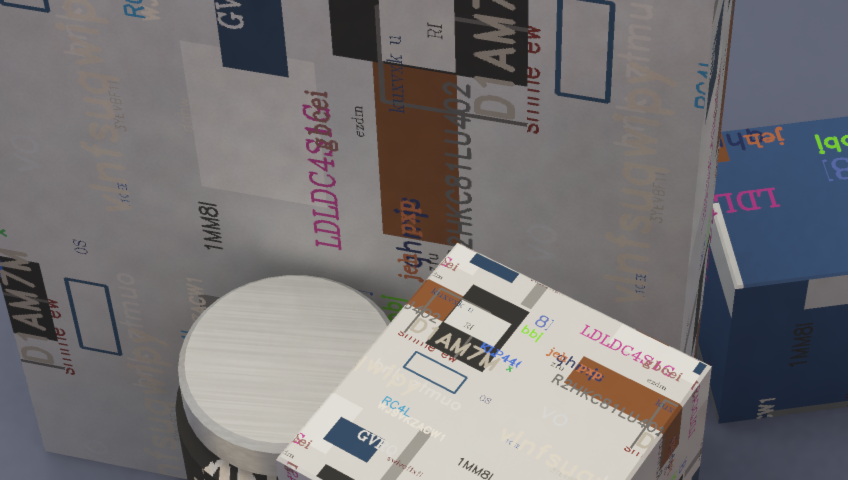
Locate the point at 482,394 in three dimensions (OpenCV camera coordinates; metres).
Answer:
(0.013, 0.035, 0.518)

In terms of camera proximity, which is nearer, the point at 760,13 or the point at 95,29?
the point at 95,29

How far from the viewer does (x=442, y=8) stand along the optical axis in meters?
0.557

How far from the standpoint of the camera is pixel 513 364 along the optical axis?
0.523 m

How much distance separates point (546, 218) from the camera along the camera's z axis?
60.7cm

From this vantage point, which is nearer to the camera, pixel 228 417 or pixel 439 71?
pixel 439 71

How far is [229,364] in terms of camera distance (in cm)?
62.4

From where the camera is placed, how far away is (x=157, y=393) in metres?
0.718

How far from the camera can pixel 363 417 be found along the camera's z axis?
51.5 cm

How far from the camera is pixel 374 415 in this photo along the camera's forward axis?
20.28 inches

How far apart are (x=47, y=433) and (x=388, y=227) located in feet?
0.600

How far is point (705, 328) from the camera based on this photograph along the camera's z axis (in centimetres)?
76.3

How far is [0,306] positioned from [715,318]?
0.251 meters

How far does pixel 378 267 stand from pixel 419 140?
5.8 centimetres

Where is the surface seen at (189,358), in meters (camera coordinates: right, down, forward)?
(-0.064, 0.032, 0.625)

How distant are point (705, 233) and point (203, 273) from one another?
0.146m

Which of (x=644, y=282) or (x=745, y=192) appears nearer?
(x=644, y=282)
